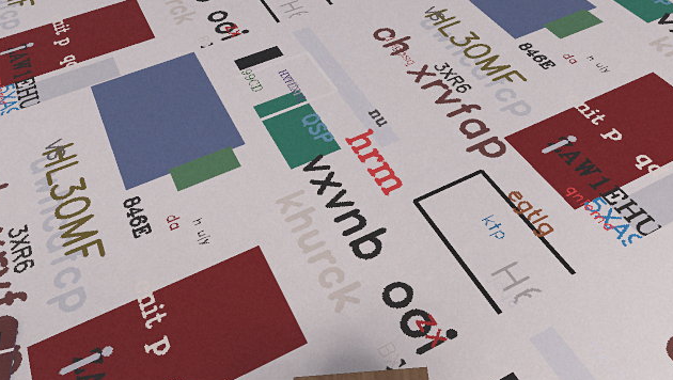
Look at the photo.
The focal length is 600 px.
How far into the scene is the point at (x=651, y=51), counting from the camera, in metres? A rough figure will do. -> 0.37
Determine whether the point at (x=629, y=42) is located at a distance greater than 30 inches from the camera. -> nope
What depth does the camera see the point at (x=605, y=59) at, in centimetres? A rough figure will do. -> 37
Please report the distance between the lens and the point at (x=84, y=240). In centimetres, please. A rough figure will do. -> 31
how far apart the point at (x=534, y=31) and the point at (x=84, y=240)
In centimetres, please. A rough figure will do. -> 30
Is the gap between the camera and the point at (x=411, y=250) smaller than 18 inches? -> yep
